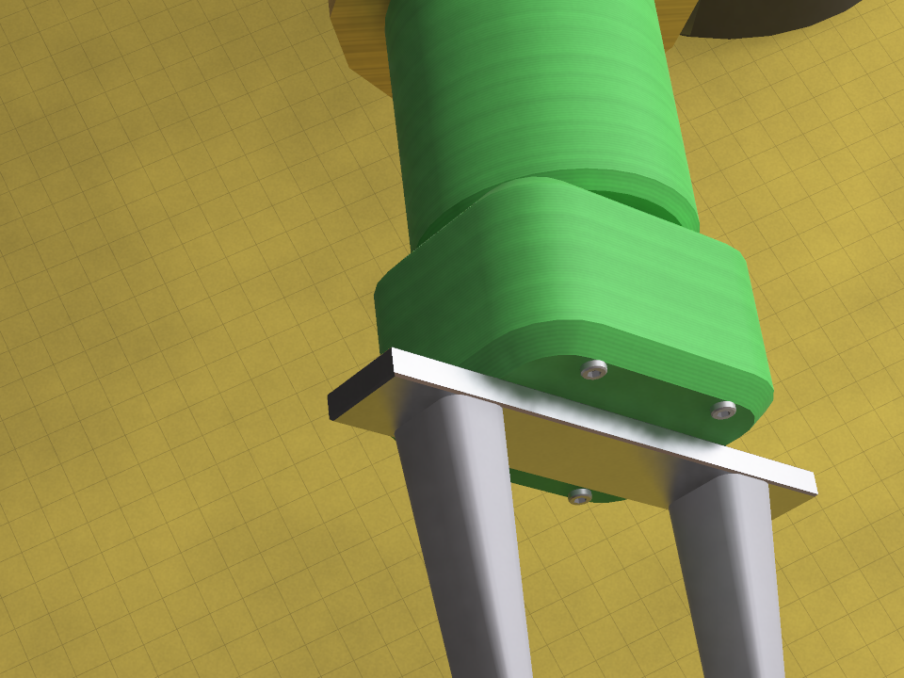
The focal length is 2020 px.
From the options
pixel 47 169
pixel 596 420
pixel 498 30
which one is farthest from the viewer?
pixel 47 169

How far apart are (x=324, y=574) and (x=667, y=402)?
0.164m

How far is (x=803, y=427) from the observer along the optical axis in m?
0.545

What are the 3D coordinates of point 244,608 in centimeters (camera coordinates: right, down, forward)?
(-5.3, 6.9, 51.9)

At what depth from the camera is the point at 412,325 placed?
389mm

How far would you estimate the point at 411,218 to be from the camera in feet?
1.352

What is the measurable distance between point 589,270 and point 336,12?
10.5 cm

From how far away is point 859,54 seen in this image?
23.47 inches

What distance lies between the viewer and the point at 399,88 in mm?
426

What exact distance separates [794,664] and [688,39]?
19.0 cm

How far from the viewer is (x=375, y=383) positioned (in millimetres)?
357

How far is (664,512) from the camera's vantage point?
53.3cm

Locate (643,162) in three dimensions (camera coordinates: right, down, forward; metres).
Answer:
(0.038, -0.035, 0.397)

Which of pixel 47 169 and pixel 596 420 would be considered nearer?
pixel 596 420

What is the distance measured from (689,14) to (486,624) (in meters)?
0.172

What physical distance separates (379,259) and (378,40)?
11.9 centimetres

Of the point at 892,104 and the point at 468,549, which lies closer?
the point at 468,549

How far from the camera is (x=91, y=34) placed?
1.943 ft

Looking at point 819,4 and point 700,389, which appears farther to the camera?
point 819,4

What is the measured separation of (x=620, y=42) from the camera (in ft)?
1.350

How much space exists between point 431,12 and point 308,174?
0.526 ft

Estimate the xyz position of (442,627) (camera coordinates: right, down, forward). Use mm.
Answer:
(-2, 51, 354)

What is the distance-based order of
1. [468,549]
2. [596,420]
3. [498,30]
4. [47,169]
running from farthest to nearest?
1. [47,169]
2. [498,30]
3. [596,420]
4. [468,549]
